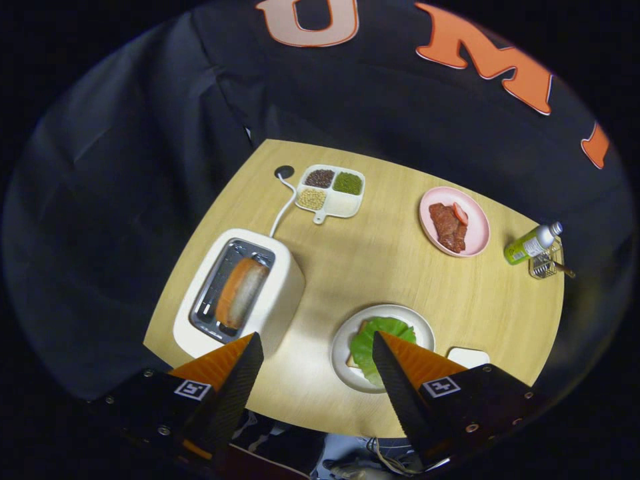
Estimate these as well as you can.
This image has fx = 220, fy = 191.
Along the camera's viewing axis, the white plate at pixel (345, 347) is 13.8in out.
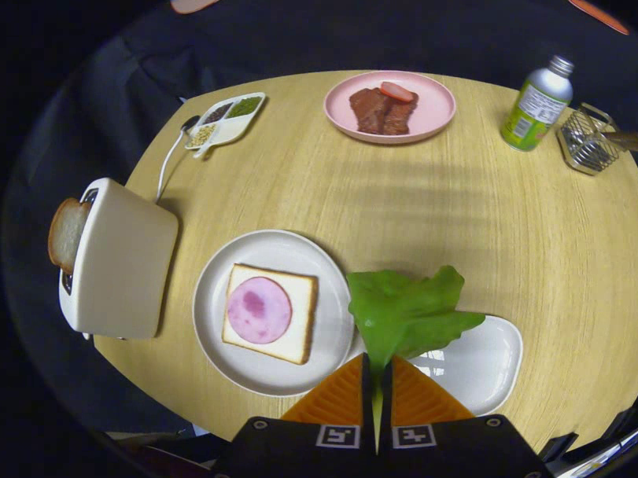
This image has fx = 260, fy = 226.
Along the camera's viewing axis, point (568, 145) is 9.1in out.
